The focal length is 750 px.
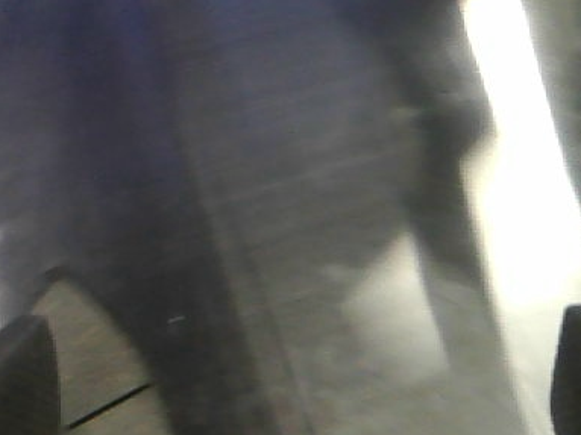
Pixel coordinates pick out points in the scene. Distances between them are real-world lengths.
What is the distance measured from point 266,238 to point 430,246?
6.6cm

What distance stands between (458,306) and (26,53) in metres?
0.209

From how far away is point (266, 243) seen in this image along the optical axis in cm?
29.5

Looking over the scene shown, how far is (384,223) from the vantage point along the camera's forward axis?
0.992ft

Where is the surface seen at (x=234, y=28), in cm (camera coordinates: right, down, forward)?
(-2.5, -8.6, 33.5)

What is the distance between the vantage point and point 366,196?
0.307 meters

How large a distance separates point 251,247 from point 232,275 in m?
0.013

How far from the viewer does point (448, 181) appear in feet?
1.024

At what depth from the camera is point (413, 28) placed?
34.3cm

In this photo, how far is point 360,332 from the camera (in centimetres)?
28.4

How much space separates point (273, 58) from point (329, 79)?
2.7cm

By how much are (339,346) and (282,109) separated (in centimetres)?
10.5

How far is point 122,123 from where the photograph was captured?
0.311m

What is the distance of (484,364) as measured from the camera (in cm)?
28.2

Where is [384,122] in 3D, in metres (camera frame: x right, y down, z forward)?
(0.041, -0.042, 0.322)

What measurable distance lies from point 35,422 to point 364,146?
235 mm

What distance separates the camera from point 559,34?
346 millimetres

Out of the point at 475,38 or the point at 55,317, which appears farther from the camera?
the point at 475,38

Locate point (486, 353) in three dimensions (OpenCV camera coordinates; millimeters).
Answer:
(74, 51, 284)
